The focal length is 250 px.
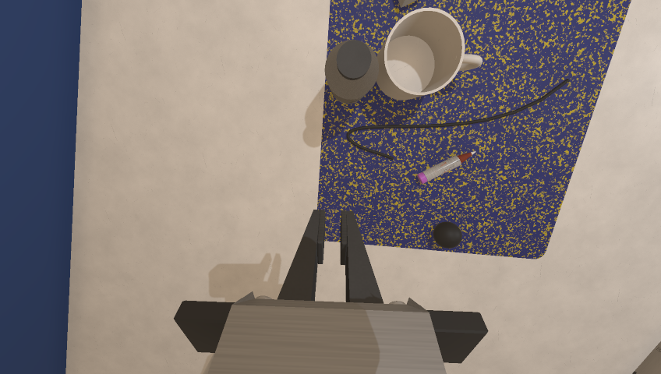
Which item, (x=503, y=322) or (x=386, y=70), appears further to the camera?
(x=503, y=322)

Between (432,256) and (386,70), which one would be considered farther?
(432,256)

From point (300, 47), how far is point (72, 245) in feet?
1.80

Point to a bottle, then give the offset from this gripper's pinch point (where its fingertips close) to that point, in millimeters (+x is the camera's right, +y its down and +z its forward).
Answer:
(351,69), offset (17, -118, 101)

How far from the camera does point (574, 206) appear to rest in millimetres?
411

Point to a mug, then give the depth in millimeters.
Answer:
[422,54], 357 millimeters

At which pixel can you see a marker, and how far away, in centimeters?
(443, 167), 38.6 centimeters

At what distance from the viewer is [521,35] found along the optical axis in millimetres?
349

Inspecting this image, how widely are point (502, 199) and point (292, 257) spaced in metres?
0.37

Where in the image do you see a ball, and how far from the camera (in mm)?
(447, 234), 390 mm

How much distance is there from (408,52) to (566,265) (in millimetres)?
452

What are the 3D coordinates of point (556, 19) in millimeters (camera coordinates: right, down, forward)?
(306, -228, 342)

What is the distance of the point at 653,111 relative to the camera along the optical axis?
0.37 metres

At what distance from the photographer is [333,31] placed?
35.8cm

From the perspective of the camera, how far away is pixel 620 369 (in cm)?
49.4

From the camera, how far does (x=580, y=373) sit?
0.50 metres

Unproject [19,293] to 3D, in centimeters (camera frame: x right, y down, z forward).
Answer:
(-50.2, 17.1, 40.6)

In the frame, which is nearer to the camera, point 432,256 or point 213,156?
point 213,156

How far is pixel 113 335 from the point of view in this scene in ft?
1.72

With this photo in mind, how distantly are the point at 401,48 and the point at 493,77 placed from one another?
0.461 feet

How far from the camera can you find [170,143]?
1.351 ft
